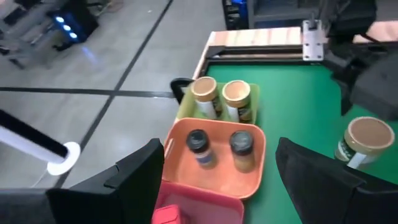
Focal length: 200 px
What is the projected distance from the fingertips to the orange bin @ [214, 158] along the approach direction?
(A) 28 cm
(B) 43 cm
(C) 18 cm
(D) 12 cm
(A) 28 cm
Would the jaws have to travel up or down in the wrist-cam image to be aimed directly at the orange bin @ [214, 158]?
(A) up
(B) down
(B) down
